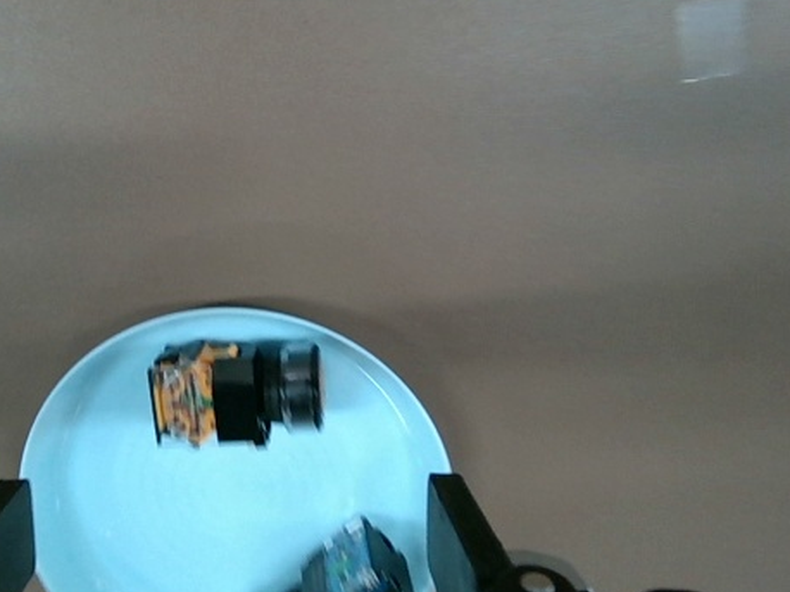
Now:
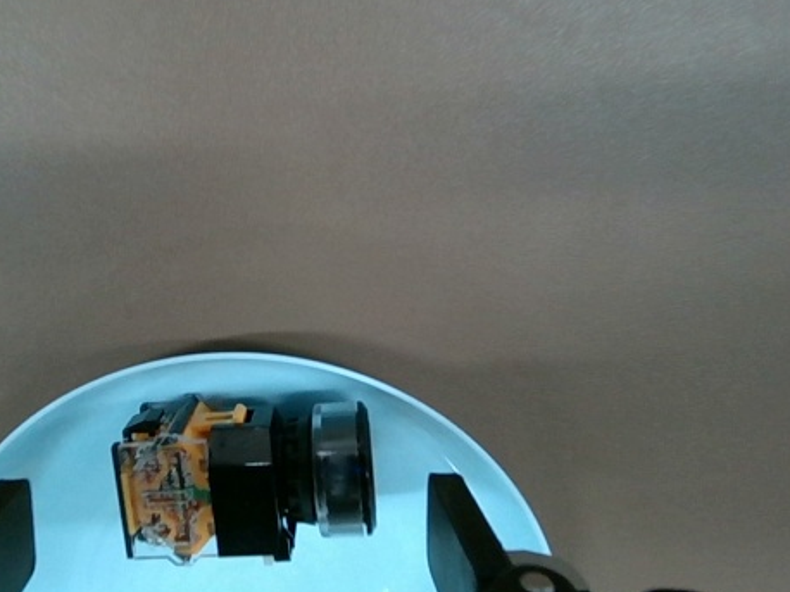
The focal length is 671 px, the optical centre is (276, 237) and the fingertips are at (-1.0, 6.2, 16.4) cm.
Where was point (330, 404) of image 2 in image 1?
[294, 345]
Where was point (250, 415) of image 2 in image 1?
[240, 351]
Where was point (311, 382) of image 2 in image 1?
[282, 329]
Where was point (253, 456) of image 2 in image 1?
[241, 378]
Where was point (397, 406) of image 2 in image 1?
[340, 347]
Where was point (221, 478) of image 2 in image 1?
[220, 393]
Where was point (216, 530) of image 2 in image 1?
[216, 427]
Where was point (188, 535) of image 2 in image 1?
[198, 430]
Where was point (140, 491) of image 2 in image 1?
[166, 400]
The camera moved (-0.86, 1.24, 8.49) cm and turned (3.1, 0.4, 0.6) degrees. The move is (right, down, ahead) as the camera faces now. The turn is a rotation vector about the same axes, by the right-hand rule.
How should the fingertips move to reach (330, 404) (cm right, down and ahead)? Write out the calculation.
In image 1: (294, 345)
Lens distortion: small
Without the rotation = (294, 345) rotated by (-3.1, -0.4, -0.6) degrees = (291, 382)
Shift in x = 291 - 330 = -39 px
Pixels from centre = 291 - 276 = 15 px
Depth = (focal length * move right - pixels from centre * move ahead) / shift = (671 * (-0.86) - 15 * 8.49) / (-39) = (-577.06 - 127.35) / (-39) = -704.41 / (-39) = 18.1 cm
Right of the camera = (x - centre x) * depth / focal length = (330 - 276) * 18.1 / 671 = 1.5 cm
Down from the camera = (y - centre y) * depth / focal length = (404 - 237) * 18.1 / 671 = 4.5 cm
Offset = (right, down, depth) - fingertips = (1.5, 4.5, 18.1) - (-1.0, 6.2, 16.4) = (2.5, -1.7, 1.7) cm
Would the fingertips close on that exact spot? no
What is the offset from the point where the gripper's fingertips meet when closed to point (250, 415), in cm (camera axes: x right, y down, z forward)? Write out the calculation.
In image 1: (240, 351)
Lens distortion: small
Without the rotation = (240, 351) rotated by (-3.1, -0.4, -0.6) degrees = (236, 389)
Shift in y = 389 - 415 = -26 px
Pixels from centre = 389 - 237 = 152 px
Depth = (focal length * move down - pixels from centre * move ahead) / shift = (671 * 1.24 - 152 * 8.49) / (-26) = (832.04 - 1290.48) / (-26) = -458.44 / (-26) = 17.6 cm
Right of the camera = (x - centre x) * depth / focal length = (250 - 276) * 17.6 / 671 = -0.7 cm
Down from the camera = (y - centre y) * depth / focal length = (415 - 237) * 17.6 / 671 = 4.7 cm
Offset = (right, down, depth) - fingertips = (-0.7, 4.7, 17.6) - (-1.0, 6.2, 16.4) = (0.3, -1.5, 1.2) cm
Would the fingertips close on that exact spot? maybe
